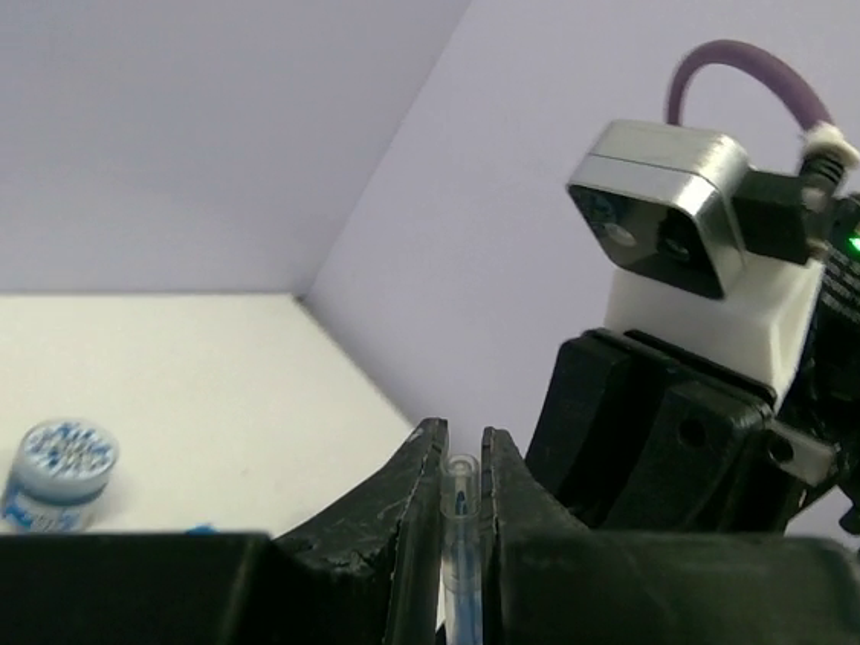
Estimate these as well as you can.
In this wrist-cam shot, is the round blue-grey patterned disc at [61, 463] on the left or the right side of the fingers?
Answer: Going by the photo, left.
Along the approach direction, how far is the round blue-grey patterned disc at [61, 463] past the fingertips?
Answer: Roughly 13.9 cm.
